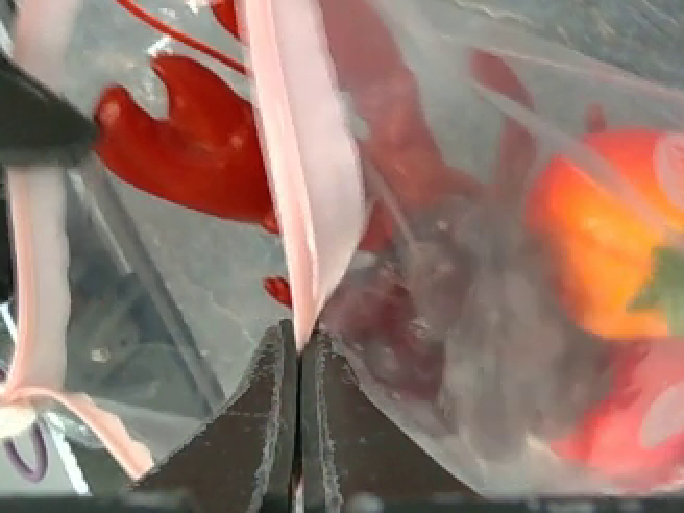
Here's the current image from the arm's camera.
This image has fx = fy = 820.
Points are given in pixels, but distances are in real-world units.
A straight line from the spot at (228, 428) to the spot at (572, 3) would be 0.394 meters long.
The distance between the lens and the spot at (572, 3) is 0.433 meters.
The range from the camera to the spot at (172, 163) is 0.239 meters.
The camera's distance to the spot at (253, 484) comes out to 0.080 meters.
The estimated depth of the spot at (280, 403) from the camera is 0.106 meters.
